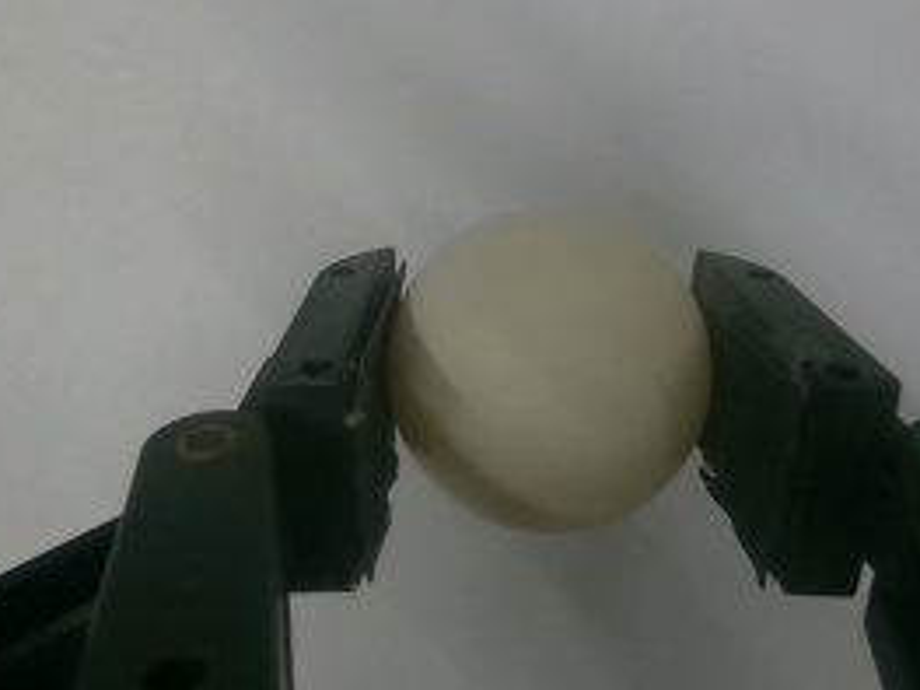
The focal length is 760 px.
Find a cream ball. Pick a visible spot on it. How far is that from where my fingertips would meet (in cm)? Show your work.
Where the fingertips would meet: at (527, 317), depth ≈ 11.2 cm
Cream ball: at (550, 369), depth ≈ 8.3 cm
Ahead = object depth − fingertip depth = 8.3 − 11.2 = -2.9 cm
Right of the fingertips ≈ 0.0 cm
Down from the fingertips ≈ 0.4 cm
Distance = √(ahead² + right² + down²) = √((-2.9)² + 0.0² + 0.4²) = 2.9 cm
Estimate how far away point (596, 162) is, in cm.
16.8
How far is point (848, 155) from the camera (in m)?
0.169
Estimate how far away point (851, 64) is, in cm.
17.3
